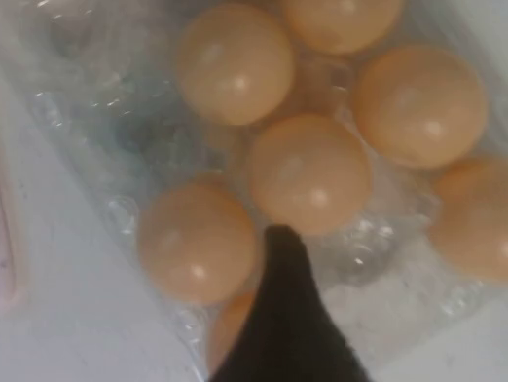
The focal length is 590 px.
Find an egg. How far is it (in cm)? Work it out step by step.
Position in the image: (420, 109)
Opposite edges: (392, 50), (446, 164)
Apparent span = sqrt((446 - 392)**2 + (164 - 50)**2) = 126 px
Physical span ~ 4.3 cm
Distance = focal length * physical span / apparent span = 590 * 4.3 / 126 = 20.1 cm
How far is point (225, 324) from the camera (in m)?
0.211
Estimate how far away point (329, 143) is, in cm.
19.2
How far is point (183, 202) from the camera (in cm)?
20.2
